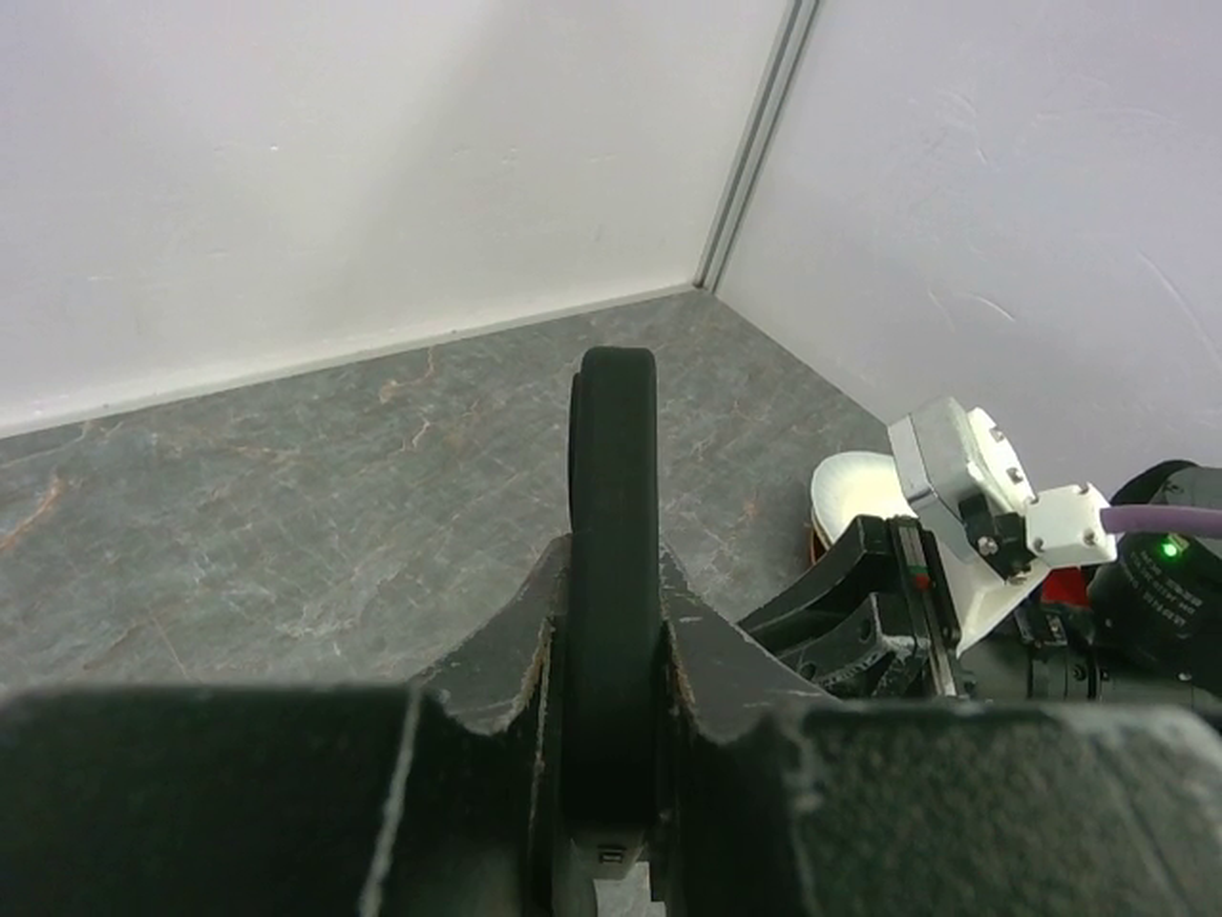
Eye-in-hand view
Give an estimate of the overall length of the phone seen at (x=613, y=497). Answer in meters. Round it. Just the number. 0.07
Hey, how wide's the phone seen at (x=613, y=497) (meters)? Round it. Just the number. 0.01
